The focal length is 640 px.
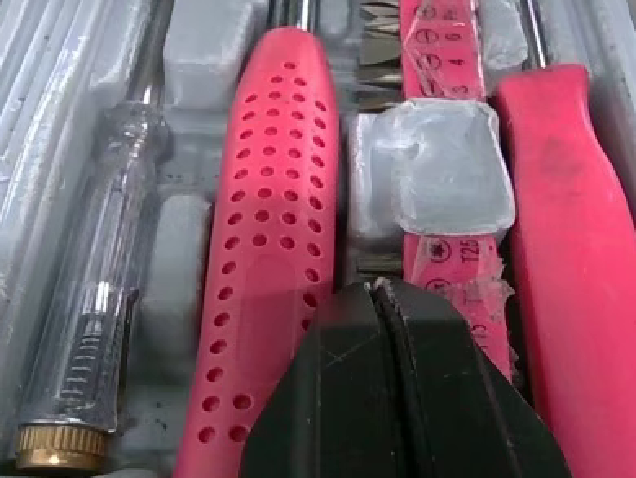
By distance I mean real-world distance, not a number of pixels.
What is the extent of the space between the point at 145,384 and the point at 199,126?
5.4cm

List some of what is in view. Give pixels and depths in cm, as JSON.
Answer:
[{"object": "hammer", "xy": [266, 273], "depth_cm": 10.0}, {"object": "pink screwdriver", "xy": [591, 305], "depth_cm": 9.6}]

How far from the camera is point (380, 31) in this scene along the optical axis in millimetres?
140

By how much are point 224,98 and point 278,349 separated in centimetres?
6.0

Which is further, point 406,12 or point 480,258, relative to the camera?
point 406,12

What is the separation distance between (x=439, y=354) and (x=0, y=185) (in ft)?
0.249

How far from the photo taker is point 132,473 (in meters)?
0.085

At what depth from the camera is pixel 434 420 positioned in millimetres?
62

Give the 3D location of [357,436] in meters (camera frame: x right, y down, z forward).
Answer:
(0.004, 0.019, 0.061)

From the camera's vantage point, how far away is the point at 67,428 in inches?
3.48

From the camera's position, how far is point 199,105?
131 millimetres

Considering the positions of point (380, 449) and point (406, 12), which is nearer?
point (380, 449)

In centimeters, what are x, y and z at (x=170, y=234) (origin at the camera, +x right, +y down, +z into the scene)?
(-2.5, -0.1, 10.8)

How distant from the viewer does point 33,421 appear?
0.294 feet

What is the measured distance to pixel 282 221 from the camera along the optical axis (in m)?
0.104

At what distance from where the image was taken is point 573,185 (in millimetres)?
108

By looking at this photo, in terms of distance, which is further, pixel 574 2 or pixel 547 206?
pixel 574 2

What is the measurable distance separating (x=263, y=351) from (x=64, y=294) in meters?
0.034
